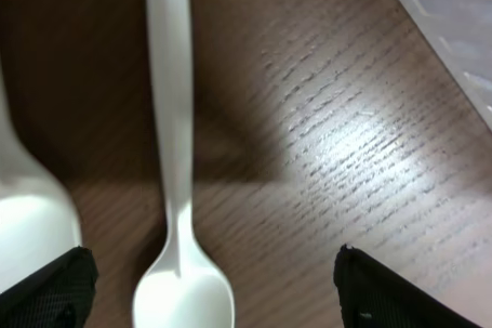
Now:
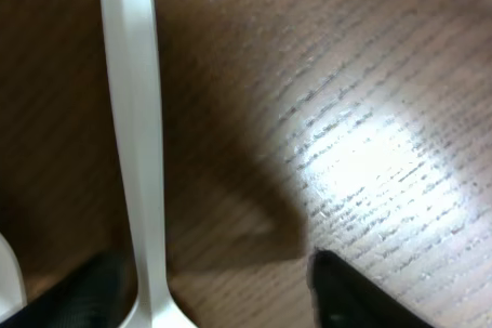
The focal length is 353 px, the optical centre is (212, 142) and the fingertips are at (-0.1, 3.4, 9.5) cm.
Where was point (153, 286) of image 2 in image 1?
[180, 231]
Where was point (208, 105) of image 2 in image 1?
[230, 81]
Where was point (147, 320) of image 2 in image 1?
[175, 257]
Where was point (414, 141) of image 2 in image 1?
[395, 115]
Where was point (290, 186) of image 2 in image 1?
[293, 150]
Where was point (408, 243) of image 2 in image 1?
[388, 200]
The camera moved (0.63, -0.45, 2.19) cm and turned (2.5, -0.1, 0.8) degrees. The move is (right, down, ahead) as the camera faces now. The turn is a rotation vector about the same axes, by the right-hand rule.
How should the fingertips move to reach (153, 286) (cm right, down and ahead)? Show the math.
Match in image 1: (180, 231)
Lens distortion: small
With the camera's turn undone = (180, 231) rotated by (-2.5, 0.1, -0.8) degrees = (182, 248)
Disparity in y = 248 − 286 = -38 px
Pixels from centre = 248 − 142 = 106 px
Depth = (focal length × move down − pixels from centre × move ahead) / disparity = (353 × (-0.45) − 106 × 2.19) / (-38) = (-158.85 − 232.14) / (-38) = -390.99 / (-38) = 10.3 cm
Right of the camera = (x − centre x) × depth / focal length = (153 − 212) × 10.3 / 353 = -1.7 cm
Down from the camera = (y − centre y) × depth / focal length = (286 − 142) × 10.3 / 353 = 4.2 cm
Offset = (right, down, depth) − fingertips = (-1.7, 4.2, 10.3) − (-0.1, 3.4, 9.5) = (-1.6, 0.8, 0.8) cm
Would the fingertips close on that exact spot? maybe
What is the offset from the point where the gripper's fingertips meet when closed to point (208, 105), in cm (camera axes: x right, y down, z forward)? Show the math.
Match in image 1: (230, 81)
Lens distortion: small
With the camera's turn undone = (230, 81) rotated by (-2.5, 0.1, -0.8) degrees = (230, 97)
Disparity in x = 230 − 208 = 22 px
Pixels from centre = 230 − 212 = 18 px
Depth = (focal length × move right − pixels from centre × move ahead) / disparity = (353 × 0.63 − 18 × 2.19) / 22 = (222.39 − 39.42) / 22 = 182.97 / 22 = 8.3 cm
Right of the camera = (x − centre x) × depth / focal length = (208 − 212) × 8.3 / 353 = -0.1 cm
Down from the camera = (y − centre y) × depth / focal length = (105 − 142) × 8.3 / 353 = -0.9 cm
Offset = (right, down, depth) − fingertips = (-0.1, -0.9, 8.3) − (-0.1, 3.4, 9.5) = (0.0, -4.3, -1.2) cm
Would the fingertips close on that exact spot? no
